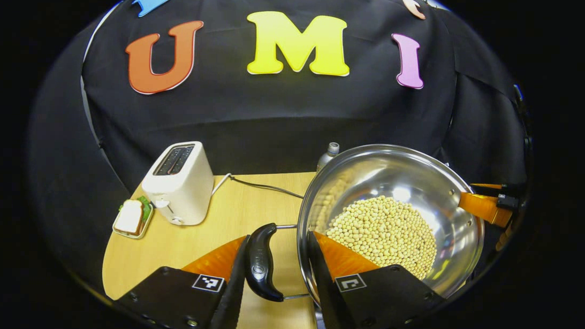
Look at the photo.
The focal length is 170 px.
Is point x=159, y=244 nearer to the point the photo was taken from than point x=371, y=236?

no

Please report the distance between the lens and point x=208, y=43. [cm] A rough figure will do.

approximately 34 centimetres

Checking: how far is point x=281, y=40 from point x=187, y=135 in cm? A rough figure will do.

approximately 48 centimetres

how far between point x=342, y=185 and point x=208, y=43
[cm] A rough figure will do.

approximately 56 centimetres

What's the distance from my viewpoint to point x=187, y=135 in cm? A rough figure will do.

approximately 51 centimetres

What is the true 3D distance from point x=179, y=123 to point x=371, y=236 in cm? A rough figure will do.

approximately 62 centimetres

